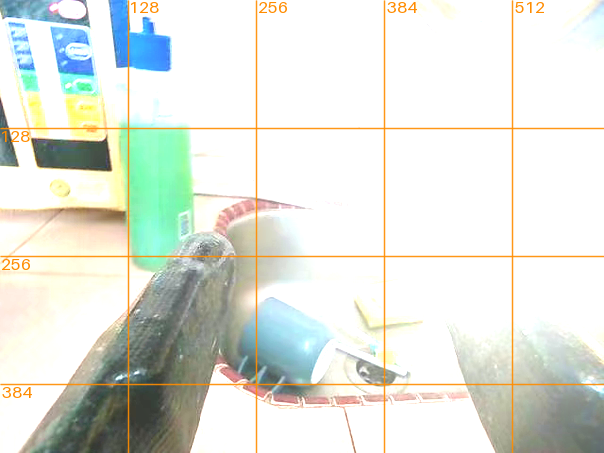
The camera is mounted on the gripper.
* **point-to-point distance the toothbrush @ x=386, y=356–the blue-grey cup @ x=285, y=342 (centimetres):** 15.0
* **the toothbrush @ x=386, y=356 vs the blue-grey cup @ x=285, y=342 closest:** blue-grey cup
